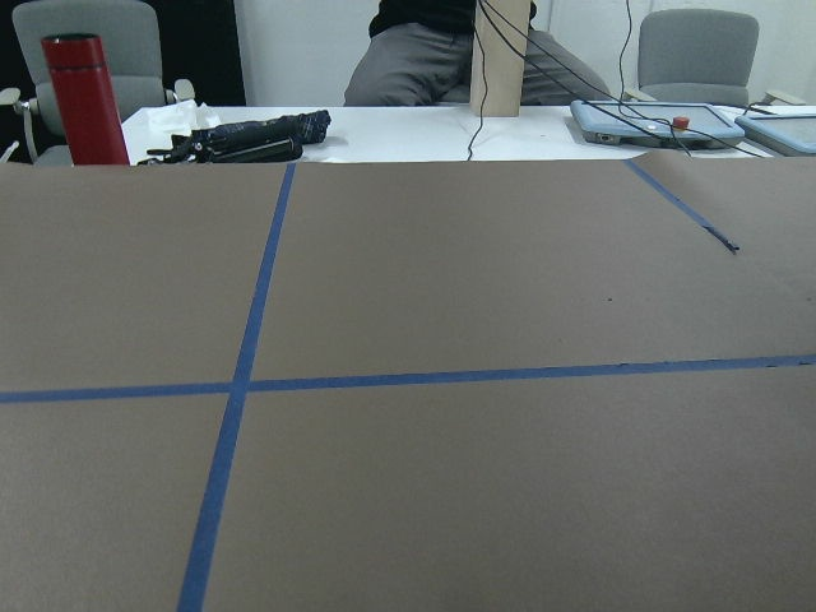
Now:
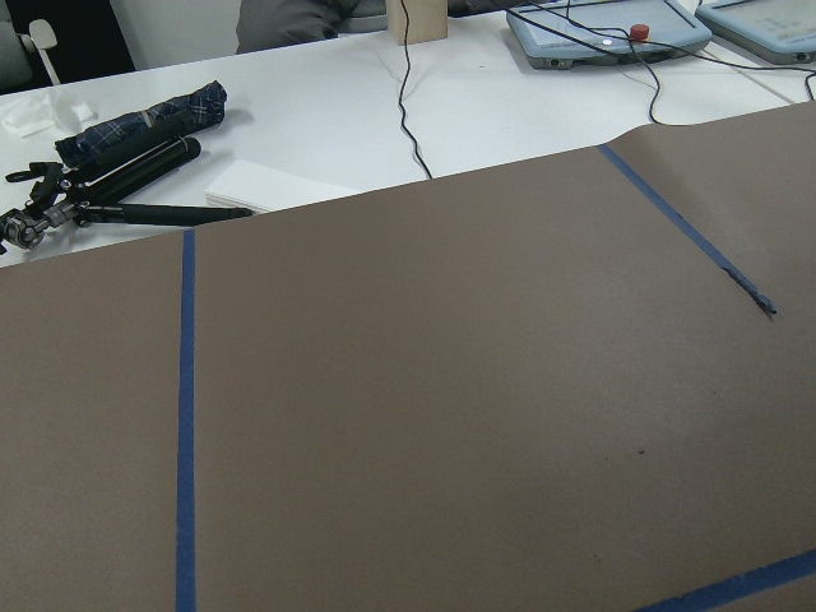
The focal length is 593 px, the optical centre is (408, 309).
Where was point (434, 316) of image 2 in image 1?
[467, 223]
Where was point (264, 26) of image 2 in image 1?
[369, 88]
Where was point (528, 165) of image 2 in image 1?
[562, 161]
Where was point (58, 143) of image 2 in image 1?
[194, 131]
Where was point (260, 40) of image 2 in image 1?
[362, 100]
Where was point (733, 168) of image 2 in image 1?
[730, 181]
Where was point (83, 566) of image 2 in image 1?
[184, 298]
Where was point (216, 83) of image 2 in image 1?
[324, 111]
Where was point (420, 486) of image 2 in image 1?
[435, 295]
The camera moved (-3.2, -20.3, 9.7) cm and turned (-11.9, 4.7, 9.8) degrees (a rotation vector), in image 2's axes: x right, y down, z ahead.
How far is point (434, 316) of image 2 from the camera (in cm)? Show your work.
In image 1: (467, 223)
Lens distortion: small
With the camera's turn undone = (467, 223) rotated by (11.9, -4.7, -9.8) degrees = (393, 87)
Disparity in y = 87 - 316 = -229 px
Pixels from centre = 87 - 309 = -222 px
Depth = (focal length × move down - pixels from centre × move ahead) / disparity = (593 × (-20.3) - (-222) × 9.7) / (-229) = (-12037.9 - (-2153.4)) / (-229) = -9884.5 / (-229) = 43.2 cm
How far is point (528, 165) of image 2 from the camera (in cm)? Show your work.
In image 1: (562, 161)
Lens distortion: small
With the camera's turn undone = (562, 161) rotated by (11.9, -4.7, -9.8) degrees = (482, 3)
Disparity in y = 3 - 165 = -162 px
Pixels from centre = 3 - 309 = -306 px
Depth = (focal length × move down - pixels from centre × move ahead) / disparity = (593 × (-20.3) - (-306) × 9.7) / (-162) = (-12037.9 - (-2968.2)) / (-162) = -9069.7 / (-162) = 56.0 cm
